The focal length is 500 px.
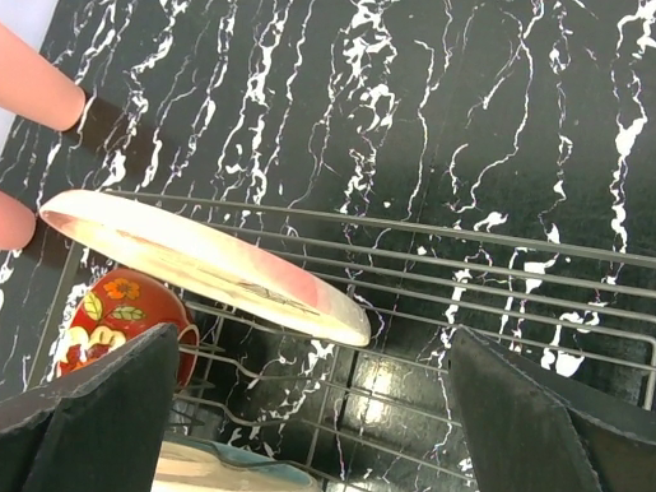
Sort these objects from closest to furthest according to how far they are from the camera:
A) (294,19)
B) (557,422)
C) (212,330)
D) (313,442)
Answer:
(557,422)
(313,442)
(212,330)
(294,19)

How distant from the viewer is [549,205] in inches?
13.63

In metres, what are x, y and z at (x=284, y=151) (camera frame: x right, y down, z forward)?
(-0.039, -0.085, 0.456)

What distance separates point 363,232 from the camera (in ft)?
1.316

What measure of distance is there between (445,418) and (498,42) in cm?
28.6

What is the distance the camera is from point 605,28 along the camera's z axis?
0.365 metres

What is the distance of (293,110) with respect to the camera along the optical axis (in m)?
0.465

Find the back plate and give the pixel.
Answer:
[209,269]

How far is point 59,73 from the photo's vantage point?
578 millimetres

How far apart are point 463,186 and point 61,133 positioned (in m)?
0.500

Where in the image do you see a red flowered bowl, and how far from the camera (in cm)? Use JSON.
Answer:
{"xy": [112, 325], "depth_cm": 32.5}

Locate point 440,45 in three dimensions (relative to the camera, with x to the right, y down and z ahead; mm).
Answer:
(92, -164, 418)

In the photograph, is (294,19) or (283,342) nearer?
(283,342)

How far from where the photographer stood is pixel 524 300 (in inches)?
13.20

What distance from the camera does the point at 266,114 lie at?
0.478m

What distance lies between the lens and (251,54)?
508 mm

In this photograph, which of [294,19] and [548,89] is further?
[294,19]

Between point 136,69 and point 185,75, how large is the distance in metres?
0.081

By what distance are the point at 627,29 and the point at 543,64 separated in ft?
0.183
